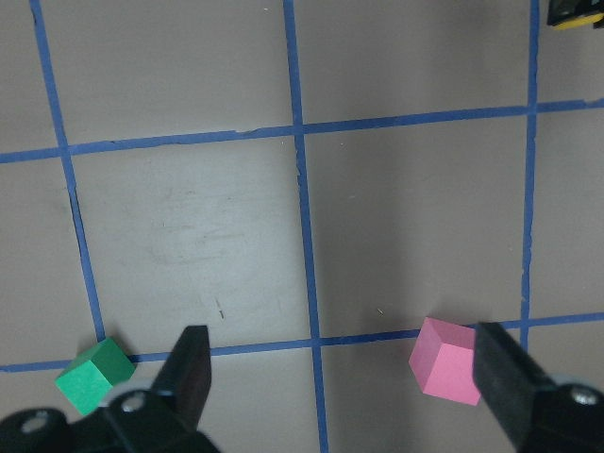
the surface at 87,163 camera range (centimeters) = 44.8
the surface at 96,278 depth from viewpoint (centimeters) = 47.5
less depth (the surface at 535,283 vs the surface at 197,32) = surface at 197,32
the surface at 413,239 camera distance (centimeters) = 47.4
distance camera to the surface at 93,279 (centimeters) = 47.6
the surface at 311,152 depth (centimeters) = 45.1
